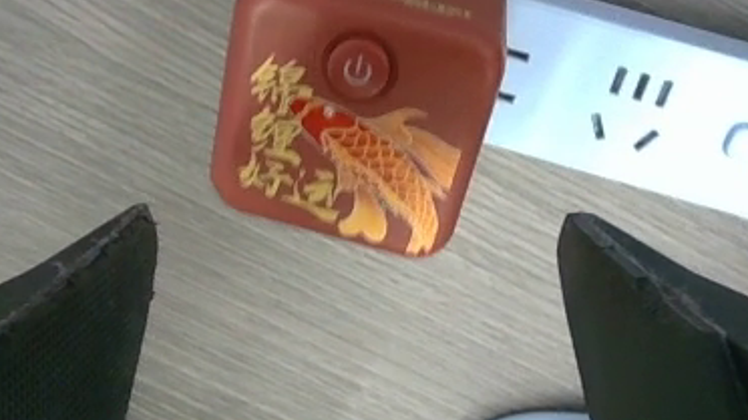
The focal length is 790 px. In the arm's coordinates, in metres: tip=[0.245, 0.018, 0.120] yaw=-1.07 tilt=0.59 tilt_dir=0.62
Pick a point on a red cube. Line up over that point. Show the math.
Red cube: pixel (362, 93)
Where the gripper would land: (372, 193)
Error right in the image: about -0.001 m
Error up in the image: about 0.022 m
Image right, in the arm's axes = (cos(yaw), sin(yaw)) = (cos(-1.07), sin(-1.07)) = (0.480, -0.877)
Image up, in the arm's axes = (-sin(yaw), cos(yaw)) = (0.877, 0.480)
Move = error right * image right + error up * image up = -0.001 * (0.480, -0.877) + 0.022 * (0.877, 0.480) = (0.019, 0.011) m
New position = tip + move = (0.245, 0.018) + (0.019, 0.011) = (0.264, 0.029) m
Distance to move = sqrt(0.019^2 + 0.011^2) = 0.022 m
Already lined up (within 0.02 m)? 0.022 >= 0.02, so no
